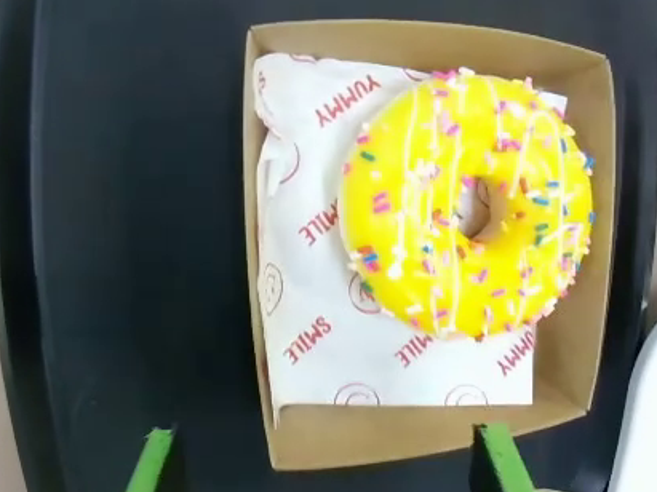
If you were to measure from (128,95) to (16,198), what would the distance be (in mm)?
52

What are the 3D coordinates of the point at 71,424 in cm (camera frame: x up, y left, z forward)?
(-6.6, 9.8, 19.7)

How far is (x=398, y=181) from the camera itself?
0.555 feet

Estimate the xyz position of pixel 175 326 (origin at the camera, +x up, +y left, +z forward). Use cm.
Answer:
(-2.8, 5.4, 19.9)

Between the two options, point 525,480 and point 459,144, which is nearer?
point 525,480

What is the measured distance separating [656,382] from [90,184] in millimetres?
240

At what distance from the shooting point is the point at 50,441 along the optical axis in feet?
0.638

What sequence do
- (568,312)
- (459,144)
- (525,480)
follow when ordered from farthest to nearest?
(568,312) → (459,144) → (525,480)

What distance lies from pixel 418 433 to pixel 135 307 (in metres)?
0.110

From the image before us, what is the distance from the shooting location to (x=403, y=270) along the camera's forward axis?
0.567ft

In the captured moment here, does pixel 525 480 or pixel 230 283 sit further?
pixel 230 283

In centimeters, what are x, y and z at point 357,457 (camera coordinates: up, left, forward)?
(-7.1, -0.9, 18.7)

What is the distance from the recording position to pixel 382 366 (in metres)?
0.209

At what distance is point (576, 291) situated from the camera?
0.677 feet

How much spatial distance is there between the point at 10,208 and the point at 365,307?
0.128m

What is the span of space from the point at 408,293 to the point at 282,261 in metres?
0.046

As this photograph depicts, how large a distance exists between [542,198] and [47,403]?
18.8 centimetres

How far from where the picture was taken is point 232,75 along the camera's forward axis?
188mm

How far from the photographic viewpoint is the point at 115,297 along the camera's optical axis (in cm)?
19.3

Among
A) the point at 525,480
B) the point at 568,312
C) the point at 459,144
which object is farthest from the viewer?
the point at 568,312

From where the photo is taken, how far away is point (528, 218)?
17.8 centimetres

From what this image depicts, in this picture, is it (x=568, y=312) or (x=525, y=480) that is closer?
(x=525, y=480)

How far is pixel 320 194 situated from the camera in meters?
0.195
